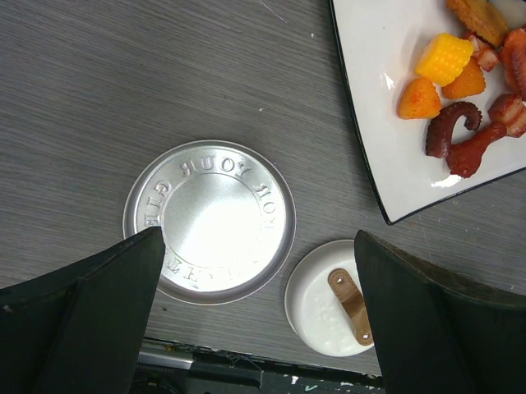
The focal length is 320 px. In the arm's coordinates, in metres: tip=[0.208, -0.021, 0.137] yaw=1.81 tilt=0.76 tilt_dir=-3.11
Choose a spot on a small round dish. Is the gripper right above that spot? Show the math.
Small round dish: at (316, 316)
Going straight down, the gripper lands at: (230, 197)
Gap right in the image ~ 0.072 m
Gap up in the image ~ -0.102 m
Image right, in the arm's axes = (cos(yaw), sin(yaw)) = (cos(1.81), sin(1.81)) = (-0.237, 0.972)
Image up, in the arm's axes = (-sin(yaw), cos(yaw)) = (-0.972, -0.237)
Move = gap right * image right + gap up * image up = 0.072 * (-0.237, 0.972) + (-0.102) * (-0.972, -0.237) = (0.082, 0.094) m
Goal = tip + move = (0.208, -0.021) + (0.082, 0.094) = (0.290, 0.073) m
Length of the move = sqrt(0.082**2 + 0.094**2) = 0.125 m
Lined up (within 0.02 m)? 0.125 >= 0.02, so no
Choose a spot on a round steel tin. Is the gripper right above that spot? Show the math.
Round steel tin: at (219, 201)
Going straight down, the gripper lands at: (230, 197)
Gap right in the image ~ -0.009 m
Gap up in the image ~ -0.003 m
Image right, in the arm's axes = (cos(yaw), sin(yaw)) = (cos(1.81), sin(1.81)) = (-0.237, 0.972)
Image up, in the arm's axes = (-sin(yaw), cos(yaw)) = (-0.972, -0.237)
Move = gap right * image right + gap up * image up = -0.009 * (-0.237, 0.972) + (-0.003) * (-0.972, -0.237) = (0.005, -0.008) m
Goal = tip + move = (0.208, -0.021) + (0.005, -0.008) = (0.213, -0.029) m
Length of the move = sqrt(0.005**2 + (-0.008)**2) = 0.009 m
Lined up (within 0.02 m)? 0.009 < 0.02, so yes
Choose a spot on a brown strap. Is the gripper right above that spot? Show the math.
Brown strap: at (342, 283)
Going straight down, the gripper lands at: (230, 197)
Gap right in the image ~ 0.093 m
Gap up in the image ~ -0.072 m
Image right, in the arm's axes = (cos(yaw), sin(yaw)) = (cos(1.81), sin(1.81)) = (-0.237, 0.972)
Image up, in the arm's axes = (-sin(yaw), cos(yaw)) = (-0.972, -0.237)
Move = gap right * image right + gap up * image up = 0.093 * (-0.237, 0.972) + (-0.072) * (-0.972, -0.237) = (0.048, 0.107) m
Goal = tip + move = (0.208, -0.021) + (0.048, 0.107) = (0.256, 0.086) m
Length of the move = sqrt(0.048**2 + 0.107**2) = 0.117 m
Lined up (within 0.02 m)? 0.117 >= 0.02, so no
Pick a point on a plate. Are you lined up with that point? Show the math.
Plate: at (382, 34)
Going straight down, the gripper lands at: (230, 197)
Gap right in the image ~ 0.120 m
Gap up in the image ~ 0.133 m
Image right, in the arm's axes = (cos(yaw), sin(yaw)) = (cos(1.81), sin(1.81)) = (-0.237, 0.972)
Image up, in the arm's axes = (-sin(yaw), cos(yaw)) = (-0.972, -0.237)
Move = gap right * image right + gap up * image up = 0.120 * (-0.237, 0.972) + 0.133 * (-0.972, -0.237) = (-0.158, 0.085) m
Goal = tip + move = (0.208, -0.021) + (-0.158, 0.085) = (0.050, 0.064) m
Length of the move = sqrt((-0.158)**2 + 0.085**2) = 0.179 m
Lined up (within 0.02 m)? 0.179 >= 0.02, so no
